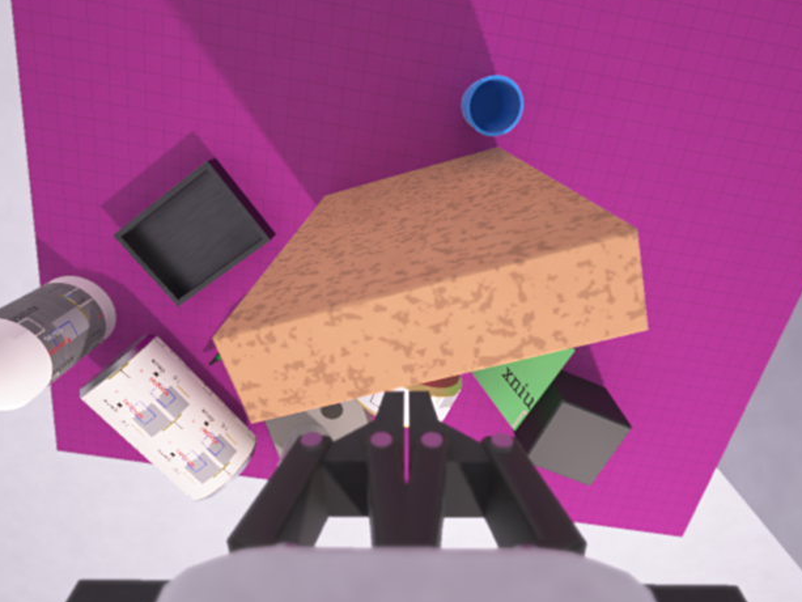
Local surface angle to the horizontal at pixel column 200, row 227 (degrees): 0
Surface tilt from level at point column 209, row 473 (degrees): 21
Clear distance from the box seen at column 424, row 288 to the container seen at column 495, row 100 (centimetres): 1.3
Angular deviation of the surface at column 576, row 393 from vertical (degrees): 0
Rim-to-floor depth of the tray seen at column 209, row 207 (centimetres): 1.4
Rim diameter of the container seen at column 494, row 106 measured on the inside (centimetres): 2.9
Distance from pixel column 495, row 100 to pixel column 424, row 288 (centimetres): 24.5
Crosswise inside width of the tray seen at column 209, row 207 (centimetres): 5.8
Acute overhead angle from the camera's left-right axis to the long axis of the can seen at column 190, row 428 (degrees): 54
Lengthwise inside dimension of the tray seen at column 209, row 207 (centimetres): 8.1
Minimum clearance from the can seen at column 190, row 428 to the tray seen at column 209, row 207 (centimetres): 2.9
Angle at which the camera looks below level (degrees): 69
